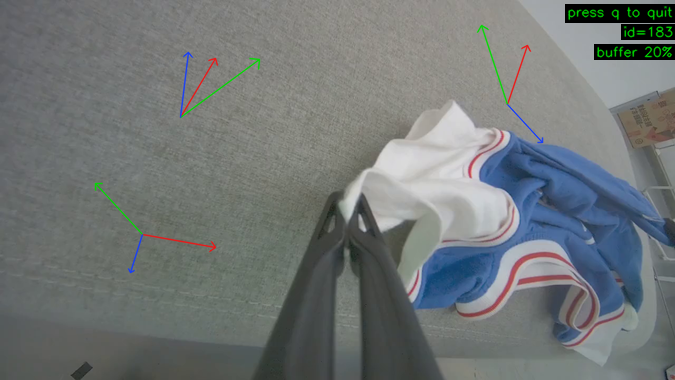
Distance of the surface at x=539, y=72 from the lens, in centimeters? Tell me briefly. Somewhere near 29.4 cm.
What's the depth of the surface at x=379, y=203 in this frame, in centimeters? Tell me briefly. That's 10.8 cm.
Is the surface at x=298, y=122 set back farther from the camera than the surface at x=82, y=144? Yes
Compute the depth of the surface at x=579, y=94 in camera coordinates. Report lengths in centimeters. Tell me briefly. I'd estimate 35.7 cm.
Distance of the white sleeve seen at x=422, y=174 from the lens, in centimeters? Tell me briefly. Depth: 13.3 cm.
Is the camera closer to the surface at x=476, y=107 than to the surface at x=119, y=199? No
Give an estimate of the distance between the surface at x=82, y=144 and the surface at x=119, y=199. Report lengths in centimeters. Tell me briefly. Just about 2.7 cm.
